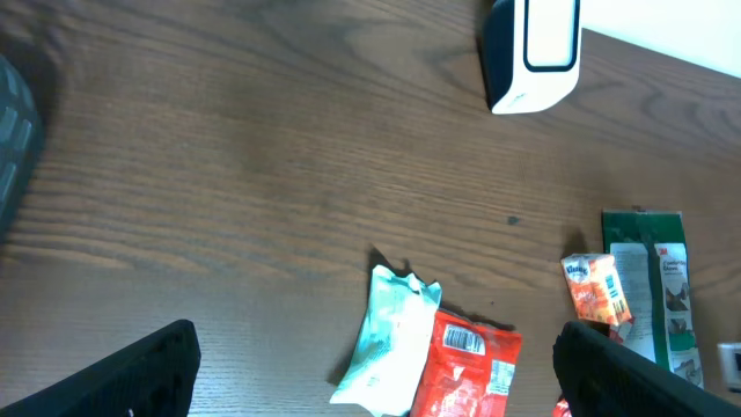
<question>What would the camera-frame (x forward, y right, z up) coordinates of the pale green packet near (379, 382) be, in inches, if you shifted the origin to the gripper's fingertips?</question>
<answer>(9.5, 0.2, -4.8)</answer>
